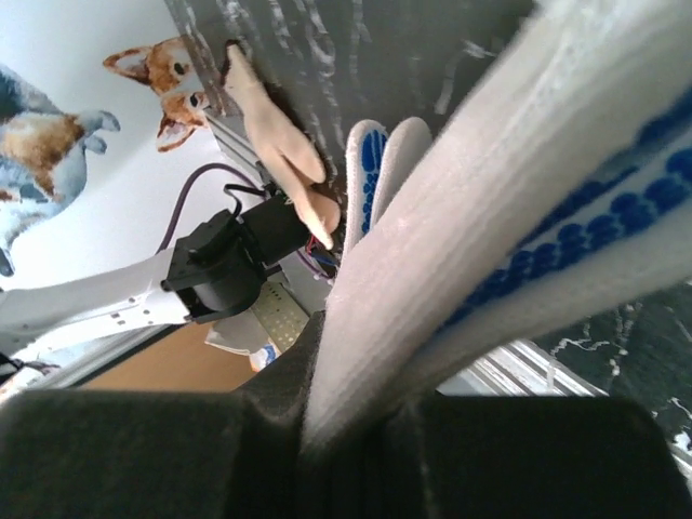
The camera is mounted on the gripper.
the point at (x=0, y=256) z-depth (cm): 60
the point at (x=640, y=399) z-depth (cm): 18
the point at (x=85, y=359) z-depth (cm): 73
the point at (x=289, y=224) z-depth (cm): 43
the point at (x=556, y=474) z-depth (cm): 3
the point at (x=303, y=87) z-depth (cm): 31
